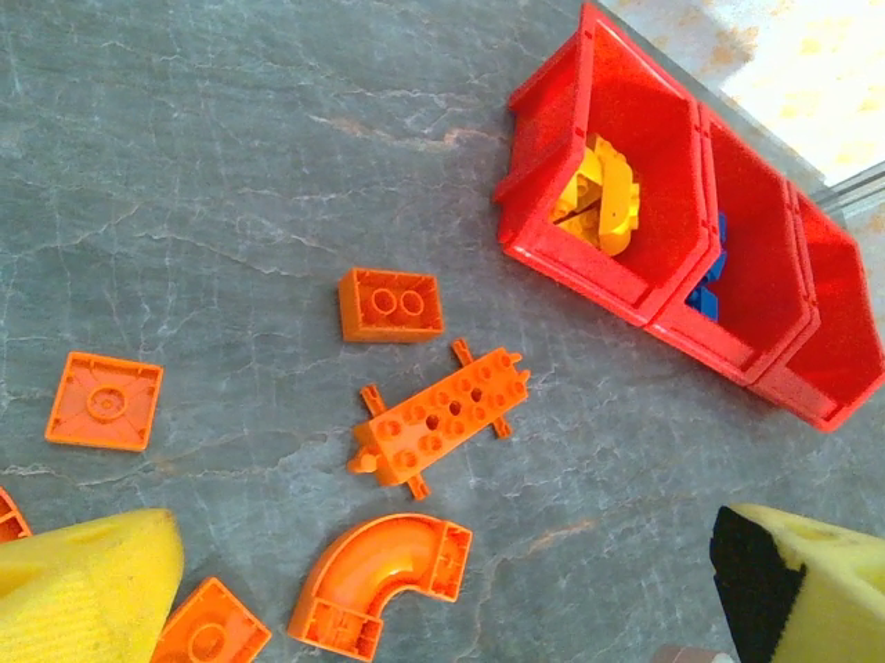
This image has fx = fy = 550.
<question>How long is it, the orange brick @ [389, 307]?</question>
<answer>51 millimeters</answer>
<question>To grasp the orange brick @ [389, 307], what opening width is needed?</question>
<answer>35 millimeters</answer>
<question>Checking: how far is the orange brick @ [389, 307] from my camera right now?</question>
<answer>270 millimeters</answer>
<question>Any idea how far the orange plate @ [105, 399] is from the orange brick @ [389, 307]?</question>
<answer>127 millimeters</answer>
